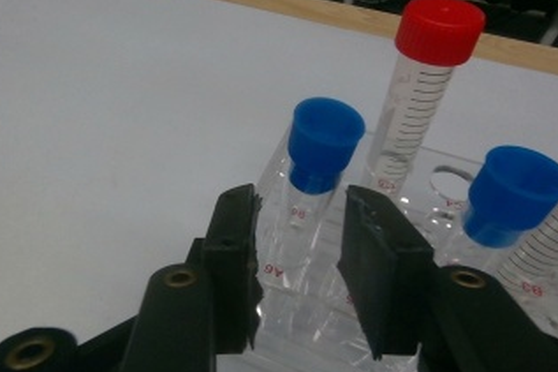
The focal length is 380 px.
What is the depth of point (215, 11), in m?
0.365
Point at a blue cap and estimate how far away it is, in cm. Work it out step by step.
Location: (521, 184)
Edges: (483, 169), (538, 224)
Span in the image = √((538 − 483)² + (224 − 169)²) = 78 px
Real span ≈ 1.6 cm
Depth = focal length × real span / span in the image = 380 × 1.6 / 78 = 7.8 cm
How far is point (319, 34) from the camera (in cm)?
34.5
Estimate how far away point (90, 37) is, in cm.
32.7
